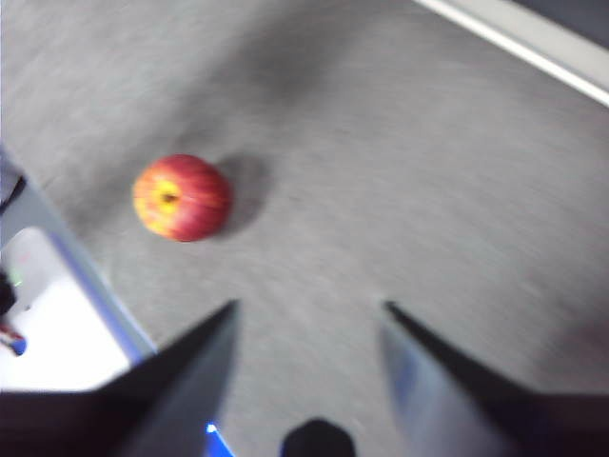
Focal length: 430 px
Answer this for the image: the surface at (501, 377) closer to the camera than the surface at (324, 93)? yes
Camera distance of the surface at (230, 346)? 11 cm
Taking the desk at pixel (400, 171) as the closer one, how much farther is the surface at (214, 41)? 8 cm
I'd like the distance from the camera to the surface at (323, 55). 39 cm
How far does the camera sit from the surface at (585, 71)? 29 cm
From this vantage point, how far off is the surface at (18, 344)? 44 cm
